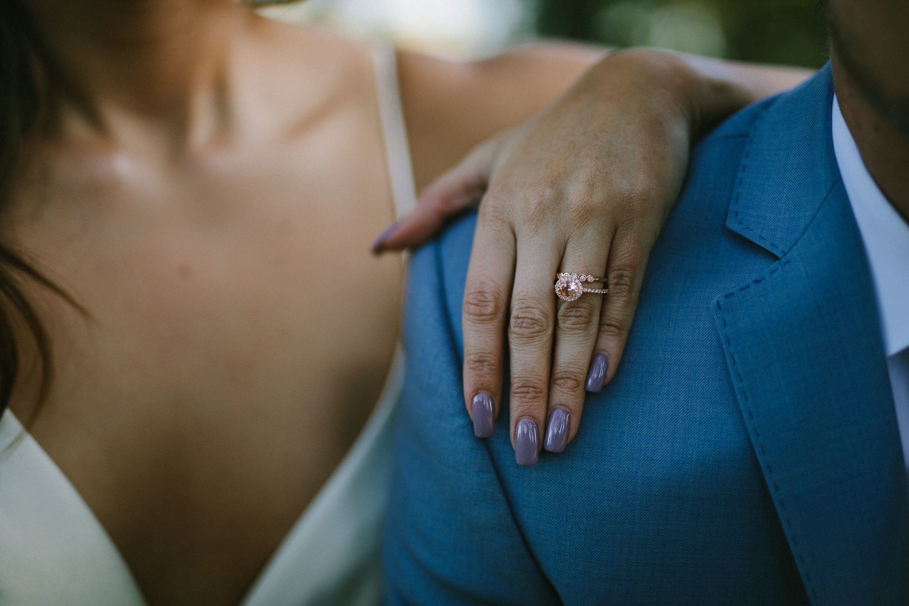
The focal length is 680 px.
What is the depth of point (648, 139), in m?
0.315
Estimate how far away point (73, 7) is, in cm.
41.2
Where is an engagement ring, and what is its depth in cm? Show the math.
Location: (576, 285)
Endpoints: (555, 286), (606, 286)
Apparent size = 606 - 555 = 51 px
Real size ≈ 2.1 cm
Depth = focal length · real size / apparent size = 680 · 2.1 / 51 = 28.0 cm
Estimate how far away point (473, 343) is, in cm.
29.6
